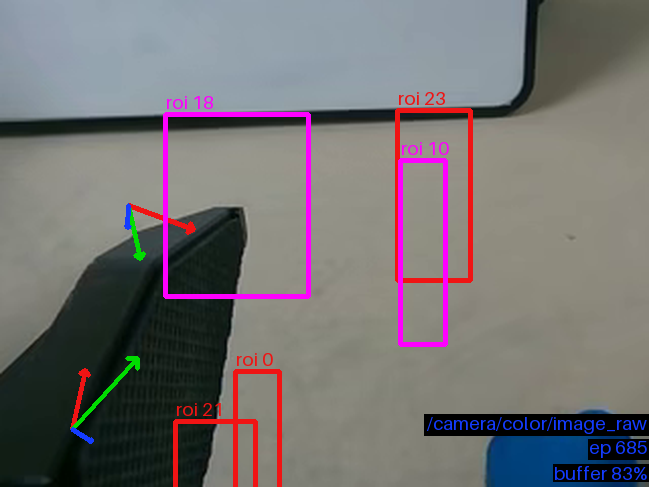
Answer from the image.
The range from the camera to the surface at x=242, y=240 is 104 mm.
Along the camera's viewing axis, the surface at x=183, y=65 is 277 mm out.
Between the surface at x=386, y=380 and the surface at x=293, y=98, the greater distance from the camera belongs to the surface at x=293, y=98.
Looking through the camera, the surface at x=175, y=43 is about 274 mm away.
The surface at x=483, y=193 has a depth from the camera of 262 mm.
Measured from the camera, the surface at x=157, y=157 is 287 mm away.
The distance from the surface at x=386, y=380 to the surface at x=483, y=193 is 78 mm.
